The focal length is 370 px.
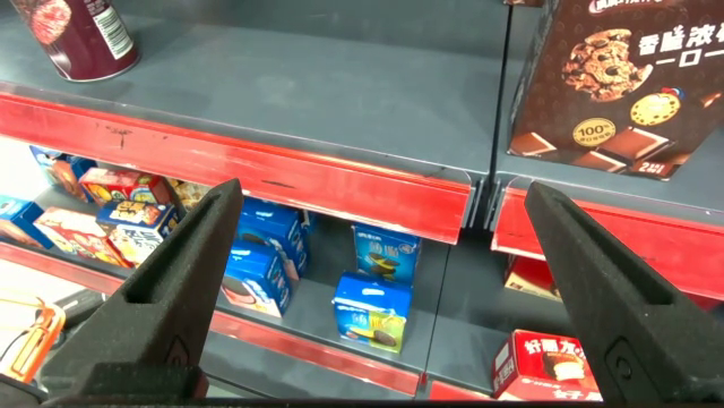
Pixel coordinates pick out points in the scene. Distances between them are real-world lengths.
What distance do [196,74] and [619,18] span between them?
11.81 inches

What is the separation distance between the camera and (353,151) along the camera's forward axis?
0.24m

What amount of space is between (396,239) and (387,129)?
298mm

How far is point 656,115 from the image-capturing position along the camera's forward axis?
183 mm

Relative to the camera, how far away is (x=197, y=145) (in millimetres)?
267

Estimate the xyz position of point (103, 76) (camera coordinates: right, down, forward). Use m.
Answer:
(-0.220, -0.109, 0.313)

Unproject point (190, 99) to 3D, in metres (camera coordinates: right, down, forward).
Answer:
(-0.135, -0.082, 0.291)

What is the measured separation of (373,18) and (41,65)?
12.30 inches

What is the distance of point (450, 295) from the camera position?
61.3cm

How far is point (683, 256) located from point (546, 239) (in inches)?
6.31

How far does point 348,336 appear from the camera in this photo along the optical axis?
1.837 ft

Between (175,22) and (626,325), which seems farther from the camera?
(175,22)

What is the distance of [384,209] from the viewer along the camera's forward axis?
25.0cm

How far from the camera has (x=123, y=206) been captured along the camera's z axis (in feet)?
1.92

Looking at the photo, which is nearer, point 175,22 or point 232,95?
point 232,95

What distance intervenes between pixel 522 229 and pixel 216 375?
0.60m

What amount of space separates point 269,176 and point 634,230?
0.750 feet

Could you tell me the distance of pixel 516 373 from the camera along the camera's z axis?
0.44 meters

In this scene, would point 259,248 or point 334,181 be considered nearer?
point 334,181

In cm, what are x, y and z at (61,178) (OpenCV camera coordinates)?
(-63.3, -5.3, 77.3)

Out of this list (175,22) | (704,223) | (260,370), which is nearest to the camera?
(704,223)

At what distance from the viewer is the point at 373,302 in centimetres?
47.8

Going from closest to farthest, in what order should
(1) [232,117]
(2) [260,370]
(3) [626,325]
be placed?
(3) [626,325] < (1) [232,117] < (2) [260,370]
